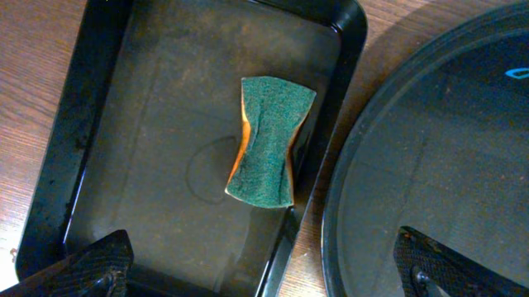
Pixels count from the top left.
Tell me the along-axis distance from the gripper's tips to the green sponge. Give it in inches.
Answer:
Roughly 4.2 inches.
